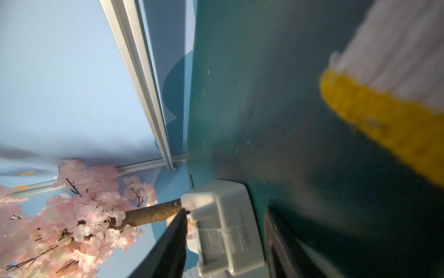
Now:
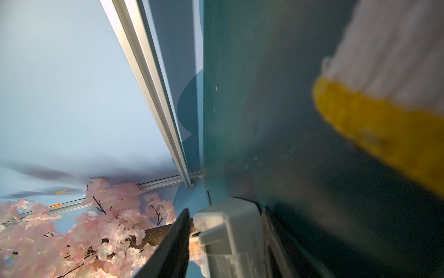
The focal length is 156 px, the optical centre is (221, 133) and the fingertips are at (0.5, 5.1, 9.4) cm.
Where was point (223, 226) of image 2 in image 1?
[213, 204]
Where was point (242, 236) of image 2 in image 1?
[231, 212]
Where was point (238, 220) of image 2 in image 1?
[228, 198]
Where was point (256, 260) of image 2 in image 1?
[244, 233]
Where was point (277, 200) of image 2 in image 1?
[267, 181]
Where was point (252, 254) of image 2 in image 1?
[241, 227]
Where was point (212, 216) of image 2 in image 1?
[201, 196]
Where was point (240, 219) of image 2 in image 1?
[230, 197]
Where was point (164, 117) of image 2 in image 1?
[149, 98]
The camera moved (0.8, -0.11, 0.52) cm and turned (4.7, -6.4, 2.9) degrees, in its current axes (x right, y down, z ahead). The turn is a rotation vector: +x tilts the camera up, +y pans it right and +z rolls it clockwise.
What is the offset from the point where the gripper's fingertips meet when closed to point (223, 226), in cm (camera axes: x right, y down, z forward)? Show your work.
Same point in image 1: (213, 204)
Lens distortion: small
Corrected for the turn = (213, 204) rotated by (-4.7, 6.4, -2.9) degrees = (235, 220)
Parallax in x = 235 - 223 = 12 px
Pixels from centre = 235 - 221 = 14 px
Depth = (focal length * move right - pixels from centre * move ahead) / parallax = (156 * 0.8 - 14 * 0.52) / 12 = (124.8 - 7.28) / 12 = 117.52 / 12 = 9.8 cm
Right of the camera ~ 0.1 cm
Down from the camera ~ 5.5 cm
From the fingertips = (right, down, depth) - fingertips = (0.1, 5.5, 9.8) - (0.5, 5.1, 9.4) = (-0.4, 0.4, 0.4) cm
Would the fingertips close on that exact spot? yes
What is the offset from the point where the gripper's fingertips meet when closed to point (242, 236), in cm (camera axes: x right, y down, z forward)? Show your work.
Same point in image 1: (231, 212)
Lens distortion: small
Corrected for the turn = (231, 212) rotated by (-4.7, 6.4, -2.9) degrees = (254, 229)
Parallax in x = 254 - 242 = 12 px
Pixels from centre = 254 - 221 = 33 px
Depth = (focal length * move right - pixels from centre * move ahead) / parallax = (156 * 0.8 - 33 * 0.52) / 12 = (124.8 - 17.16) / 12 = 107.64 / 12 = 9.0 cm
Right of the camera ~ 1.2 cm
Down from the camera ~ 5.6 cm
From the fingertips = (right, down, depth) - fingertips = (1.2, 5.6, 9.0) - (0.5, 5.1, 9.4) = (0.7, 0.5, -0.4) cm
Would the fingertips close on that exact spot? yes
